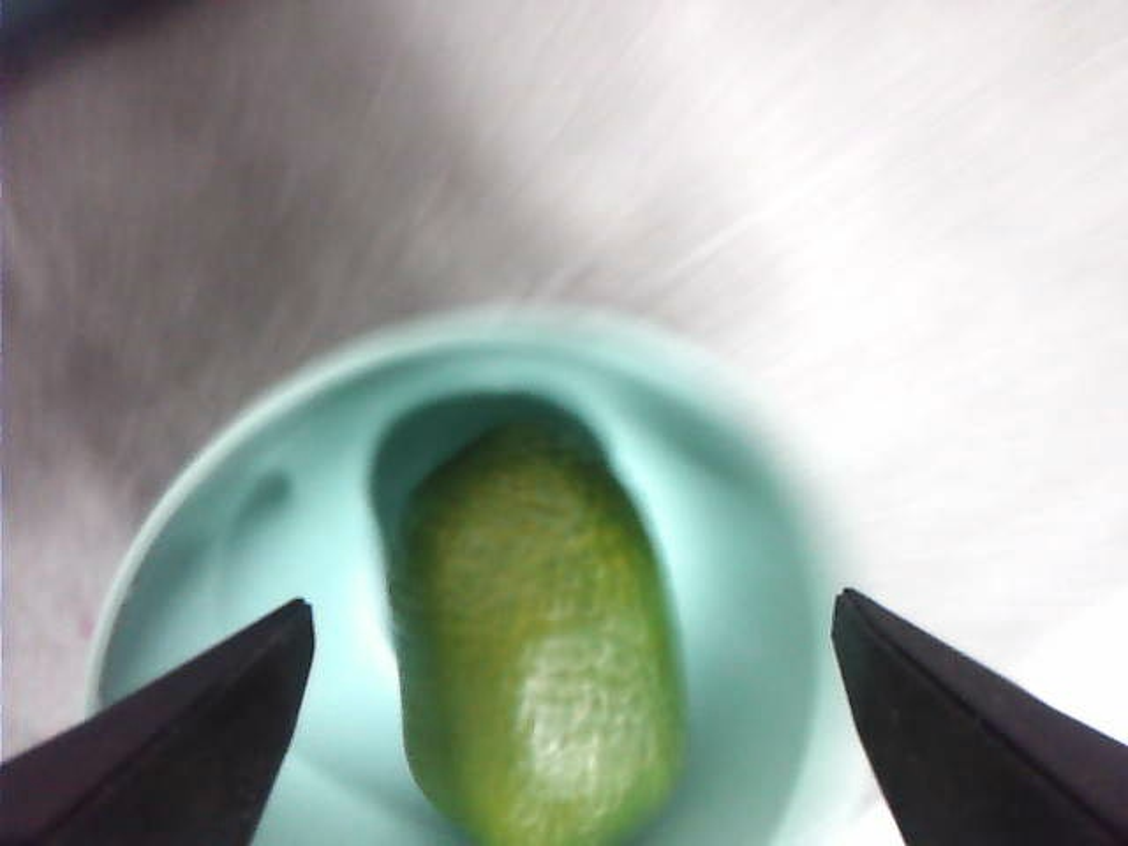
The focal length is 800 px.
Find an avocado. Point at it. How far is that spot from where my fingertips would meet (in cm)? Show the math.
Where the fingertips would meet: at (583, 616), depth ≈ 12.3 cm
Avocado: at (538, 644), depth ≈ 14.3 cm
Forward = object depth − fingertip depth = 14.3 − 12.3 = 2.0 cm
Right of the fingertips ≈ -0.8 cm
Down from the fingertips ≈ 1.0 cm
Straight-line distance = √(forward² + right² + down²) = √(2.0² + (-0.8)² + 1.0²) = 2.4 cm
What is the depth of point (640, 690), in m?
0.15
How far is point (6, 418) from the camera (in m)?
0.15
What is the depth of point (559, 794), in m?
0.15
